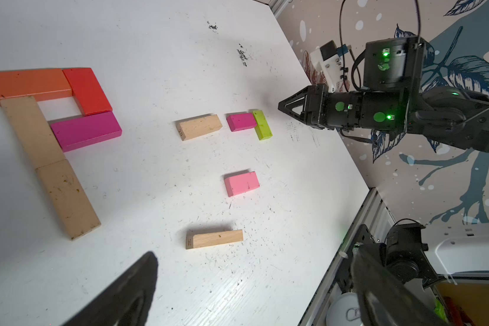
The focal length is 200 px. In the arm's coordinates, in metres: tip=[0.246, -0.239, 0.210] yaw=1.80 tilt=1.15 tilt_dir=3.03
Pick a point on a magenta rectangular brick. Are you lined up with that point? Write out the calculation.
Magenta rectangular brick: at (82, 131)
Going straight down, the gripper lands at: (150, 272)
Gap right in the picture ≈ -0.111 m
Gap up in the picture ≈ 0.129 m
Picture right, in the arm's axes = (cos(yaw), sin(yaw)) = (cos(1.80), sin(1.80)) = (-0.227, 0.974)
Picture up, in the arm's axes = (-sin(yaw), cos(yaw)) = (-0.974, -0.227)
Move = gap right * picture right + gap up * picture up = -0.111 * (-0.227, 0.974) + 0.129 * (-0.974, -0.227) = (-0.100, -0.137) m
New position = tip + move = (0.246, -0.239) + (-0.100, -0.137) = (0.146, -0.376) m
Length of the move = sqrt((-0.100)^2 + (-0.137)^2) = 0.170 m
Lined up (within 0.02 m)? 0.170 >= 0.02, so no
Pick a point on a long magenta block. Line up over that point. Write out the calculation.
Long magenta block: at (240, 122)
Going straight down, the gripper lands at: (150, 272)
Gap right in the picture ≈ 0.099 m
Gap up in the picture ≈ 0.239 m
Picture right, in the arm's axes = (cos(yaw), sin(yaw)) = (cos(1.80), sin(1.80)) = (-0.227, 0.974)
Picture up, in the arm's axes = (-sin(yaw), cos(yaw)) = (-0.974, -0.227)
Move = gap right * picture right + gap up * picture up = 0.099 * (-0.227, 0.974) + 0.239 * (-0.974, -0.227) = (-0.255, 0.042) m
New position = tip + move = (0.246, -0.239) + (-0.255, 0.042) = (-0.009, -0.197) m
Length of the move = sqrt((-0.255)^2 + 0.042^2) = 0.258 m
Lined up before moving (within 0.02 m)? 0.258 >= 0.02, so no
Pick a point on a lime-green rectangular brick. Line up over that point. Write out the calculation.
Lime-green rectangular brick: at (261, 129)
Going straight down, the gripper lands at: (150, 272)
Gap right in the picture ≈ 0.152 m
Gap up in the picture ≈ 0.245 m
Picture right, in the arm's axes = (cos(yaw), sin(yaw)) = (cos(1.80), sin(1.80)) = (-0.227, 0.974)
Picture up, in the arm's axes = (-sin(yaw), cos(yaw)) = (-0.974, -0.227)
Move = gap right * picture right + gap up * picture up = 0.152 * (-0.227, 0.974) + 0.245 * (-0.974, -0.227) = (-0.273, 0.092) m
New position = tip + move = (0.246, -0.239) + (-0.273, 0.092) = (-0.027, -0.147) m
Length of the move = sqrt((-0.273)^2 + 0.092^2) = 0.288 m
Lined up before moving (within 0.02 m)? 0.288 >= 0.02, so no
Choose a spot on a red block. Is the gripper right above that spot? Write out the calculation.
Red block: at (90, 98)
Going straight down, the gripper lands at: (150, 272)
Gap right in the picture ≈ -0.118 m
Gap up in the picture ≈ 0.171 m
Picture right, in the arm's axes = (cos(yaw), sin(yaw)) = (cos(1.80), sin(1.80)) = (-0.227, 0.974)
Picture up, in the arm's axes = (-sin(yaw), cos(yaw)) = (-0.974, -0.227)
Move = gap right * picture right + gap up * picture up = -0.118 * (-0.227, 0.974) + 0.171 * (-0.974, -0.227) = (-0.140, -0.154) m
New position = tip + move = (0.246, -0.239) + (-0.140, -0.154) = (0.106, -0.393) m
Length of the move = sqrt((-0.140)^2 + (-0.154)^2) = 0.208 m
Lined up (within 0.02 m)? 0.208 >= 0.02, so no
